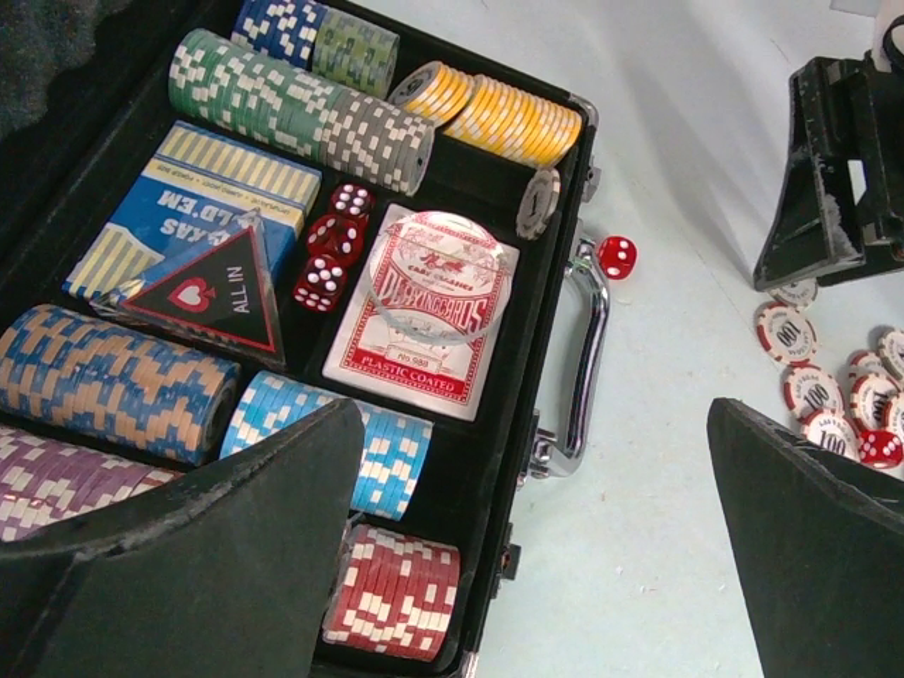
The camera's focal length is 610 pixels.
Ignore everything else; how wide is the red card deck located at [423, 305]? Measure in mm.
64

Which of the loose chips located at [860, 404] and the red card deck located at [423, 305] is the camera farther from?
loose chips

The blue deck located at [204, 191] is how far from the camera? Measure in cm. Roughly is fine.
25

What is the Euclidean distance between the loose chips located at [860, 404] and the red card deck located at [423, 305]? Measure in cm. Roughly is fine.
26

